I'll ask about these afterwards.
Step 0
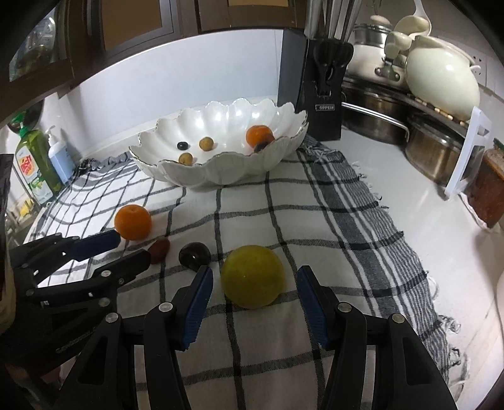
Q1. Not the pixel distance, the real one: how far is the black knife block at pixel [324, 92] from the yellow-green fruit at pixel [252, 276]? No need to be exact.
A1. 33 cm

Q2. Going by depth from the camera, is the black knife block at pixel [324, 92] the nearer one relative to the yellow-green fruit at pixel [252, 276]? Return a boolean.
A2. false

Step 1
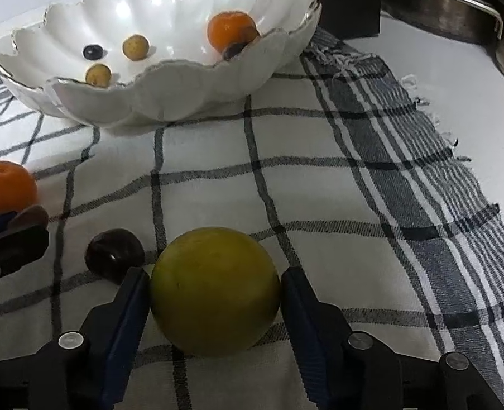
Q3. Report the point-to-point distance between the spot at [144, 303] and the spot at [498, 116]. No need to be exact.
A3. 31 cm

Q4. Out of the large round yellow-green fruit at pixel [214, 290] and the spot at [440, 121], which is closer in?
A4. the large round yellow-green fruit at pixel [214, 290]

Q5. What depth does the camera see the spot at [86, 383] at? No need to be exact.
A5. 7 cm

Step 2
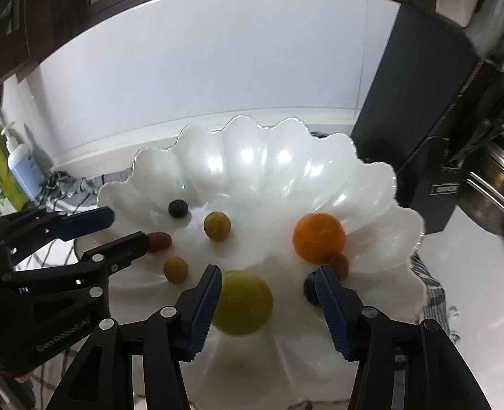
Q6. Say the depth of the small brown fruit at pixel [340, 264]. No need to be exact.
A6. 15 cm

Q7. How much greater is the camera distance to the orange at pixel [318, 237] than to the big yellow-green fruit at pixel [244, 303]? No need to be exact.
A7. 4 cm

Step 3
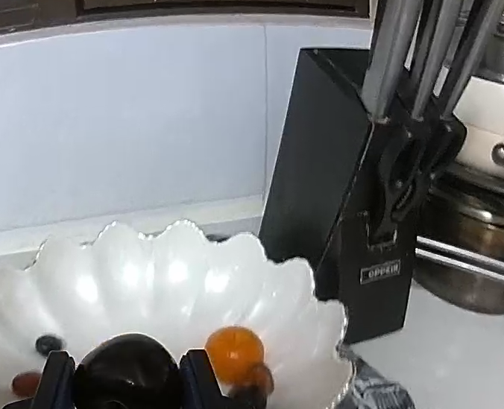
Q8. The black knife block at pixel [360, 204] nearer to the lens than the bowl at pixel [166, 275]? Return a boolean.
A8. true

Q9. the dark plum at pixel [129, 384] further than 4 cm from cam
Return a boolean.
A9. true

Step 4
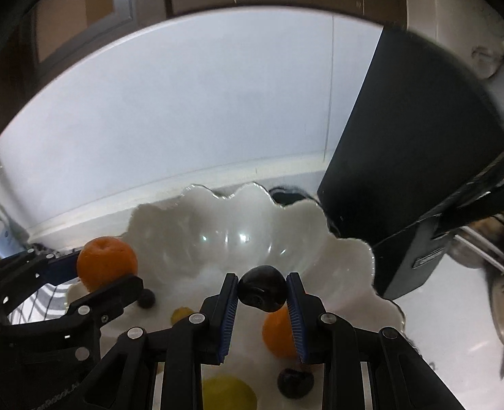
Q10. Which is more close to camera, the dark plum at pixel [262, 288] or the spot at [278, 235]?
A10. the dark plum at pixel [262, 288]

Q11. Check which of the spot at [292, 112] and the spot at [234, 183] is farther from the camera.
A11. the spot at [234, 183]

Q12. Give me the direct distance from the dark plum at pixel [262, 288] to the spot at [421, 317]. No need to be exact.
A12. 20 cm

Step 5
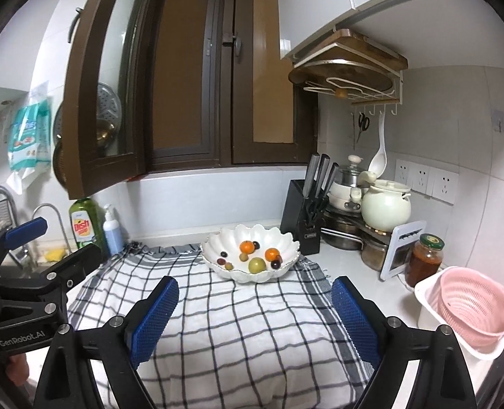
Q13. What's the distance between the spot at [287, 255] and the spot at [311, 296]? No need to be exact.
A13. 17 cm

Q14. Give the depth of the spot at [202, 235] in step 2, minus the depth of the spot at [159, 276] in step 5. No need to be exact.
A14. -32 cm

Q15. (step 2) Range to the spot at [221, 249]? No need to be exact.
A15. 21 cm

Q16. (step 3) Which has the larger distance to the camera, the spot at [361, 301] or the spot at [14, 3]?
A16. the spot at [14, 3]

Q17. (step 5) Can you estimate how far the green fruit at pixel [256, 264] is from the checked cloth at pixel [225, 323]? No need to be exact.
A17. 19 cm

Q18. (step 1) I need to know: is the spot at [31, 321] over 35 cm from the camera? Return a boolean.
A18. false

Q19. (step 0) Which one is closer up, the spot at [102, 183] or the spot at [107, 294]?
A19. the spot at [107, 294]

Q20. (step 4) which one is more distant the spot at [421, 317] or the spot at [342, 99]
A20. the spot at [342, 99]

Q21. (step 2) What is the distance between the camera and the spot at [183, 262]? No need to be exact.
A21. 18 cm

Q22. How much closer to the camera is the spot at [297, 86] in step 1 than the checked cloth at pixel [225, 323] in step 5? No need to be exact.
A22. 12 cm

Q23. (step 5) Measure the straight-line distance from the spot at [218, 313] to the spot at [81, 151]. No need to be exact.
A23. 47 cm

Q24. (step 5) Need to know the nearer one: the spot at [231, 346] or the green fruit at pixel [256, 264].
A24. the spot at [231, 346]

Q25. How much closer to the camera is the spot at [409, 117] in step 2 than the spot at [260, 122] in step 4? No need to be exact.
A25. 9 cm

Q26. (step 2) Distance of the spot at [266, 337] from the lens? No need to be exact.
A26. 15 cm

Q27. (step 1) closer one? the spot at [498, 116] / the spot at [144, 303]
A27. the spot at [144, 303]

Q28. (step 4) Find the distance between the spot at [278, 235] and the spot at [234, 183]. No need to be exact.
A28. 10 cm

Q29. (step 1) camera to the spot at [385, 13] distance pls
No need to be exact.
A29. 39 cm

